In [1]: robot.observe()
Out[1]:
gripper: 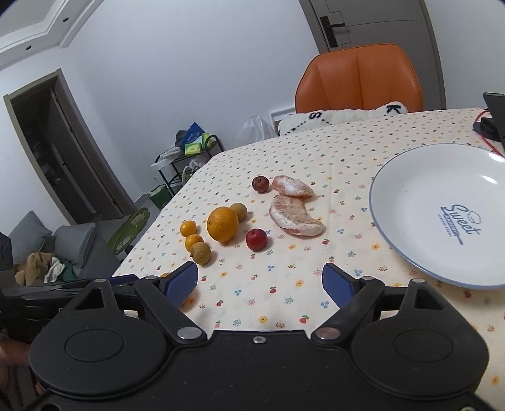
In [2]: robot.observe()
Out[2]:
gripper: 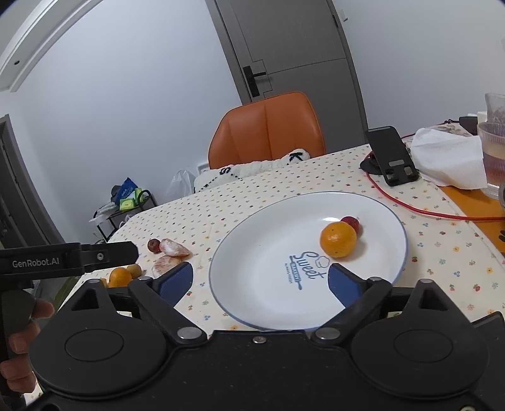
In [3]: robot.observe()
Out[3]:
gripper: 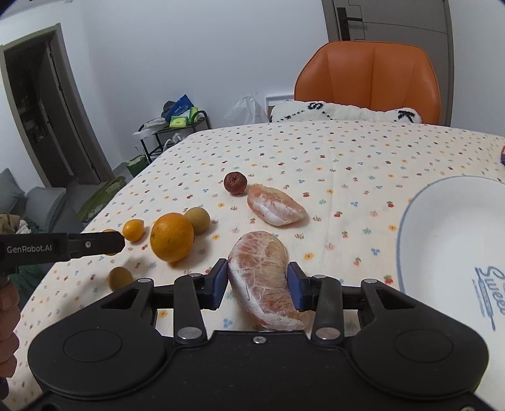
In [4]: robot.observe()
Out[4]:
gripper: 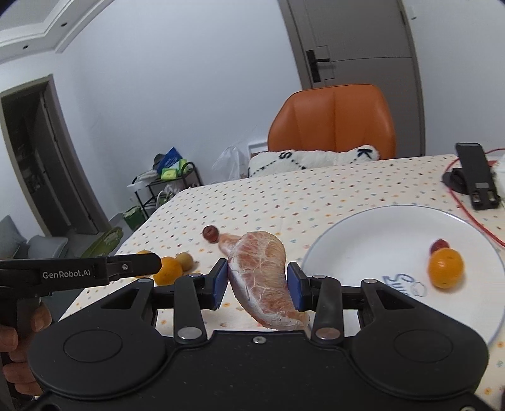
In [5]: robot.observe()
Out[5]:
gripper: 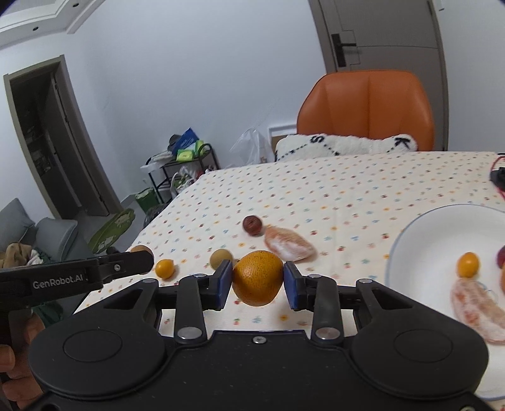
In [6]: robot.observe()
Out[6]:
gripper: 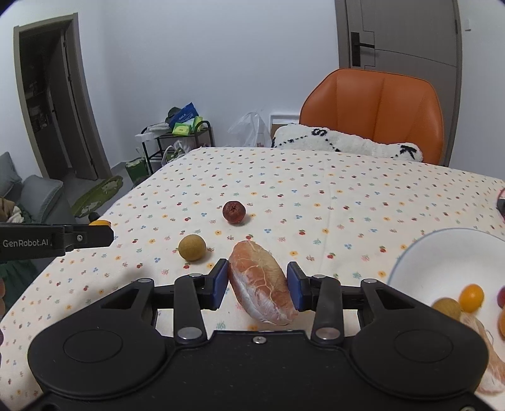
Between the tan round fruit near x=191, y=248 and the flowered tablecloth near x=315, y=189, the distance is 7 inches.
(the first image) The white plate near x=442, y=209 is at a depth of 8 inches.
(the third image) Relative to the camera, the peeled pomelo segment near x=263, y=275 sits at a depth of 5 inches.
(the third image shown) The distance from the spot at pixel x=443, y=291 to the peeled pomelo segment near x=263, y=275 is 5 inches.
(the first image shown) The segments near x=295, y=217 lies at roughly 10 inches from the camera.
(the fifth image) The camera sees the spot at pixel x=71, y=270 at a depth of 4 inches.
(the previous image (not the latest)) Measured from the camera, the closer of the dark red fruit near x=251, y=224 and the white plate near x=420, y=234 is the white plate.
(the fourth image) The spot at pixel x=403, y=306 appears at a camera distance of 3 inches.
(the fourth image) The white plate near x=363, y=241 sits 10 inches from the camera.
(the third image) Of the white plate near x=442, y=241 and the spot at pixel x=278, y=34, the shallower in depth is the white plate near x=442, y=241.
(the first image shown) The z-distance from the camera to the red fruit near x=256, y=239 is 10 inches.
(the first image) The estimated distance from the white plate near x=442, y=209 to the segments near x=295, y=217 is 7 inches.
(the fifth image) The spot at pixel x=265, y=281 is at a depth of 5 inches.
